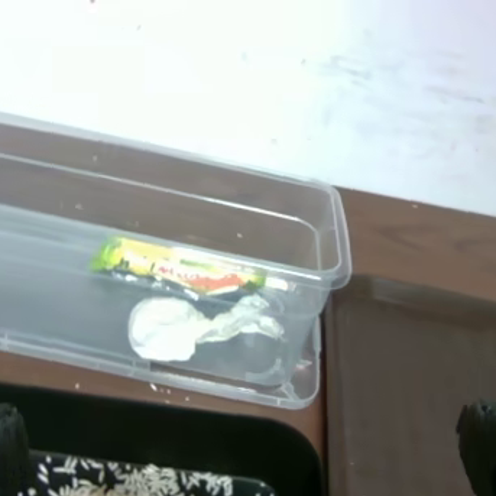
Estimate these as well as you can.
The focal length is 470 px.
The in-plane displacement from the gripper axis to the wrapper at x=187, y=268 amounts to 3 centimetres left and 5 centimetres down.
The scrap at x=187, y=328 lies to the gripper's left.
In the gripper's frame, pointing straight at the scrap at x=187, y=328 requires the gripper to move down.
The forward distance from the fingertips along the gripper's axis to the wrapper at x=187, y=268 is 16 centimetres.
